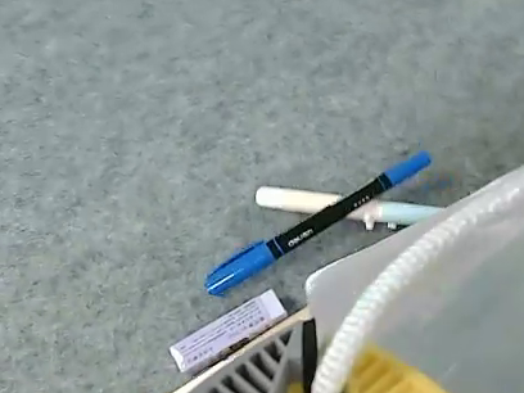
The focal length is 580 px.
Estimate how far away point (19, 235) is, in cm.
33.4
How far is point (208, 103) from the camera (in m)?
0.364
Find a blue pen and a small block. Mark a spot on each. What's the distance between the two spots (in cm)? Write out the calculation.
Blue pen: at (320, 222), depth ≈ 31.7 cm
Small block: at (230, 331), depth ≈ 30.2 cm
Offset in the image plane ≈ 7.3 cm
Depth offset = 31.7 - 30.2 = 1.5 cm
Total distance = √(offset in the image plane² + depth offset²) = √(7.3² + 1.5²) = 7.5 cm
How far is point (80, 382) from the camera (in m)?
0.302
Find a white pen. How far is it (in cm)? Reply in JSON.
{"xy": [287, 199], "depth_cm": 33.1}
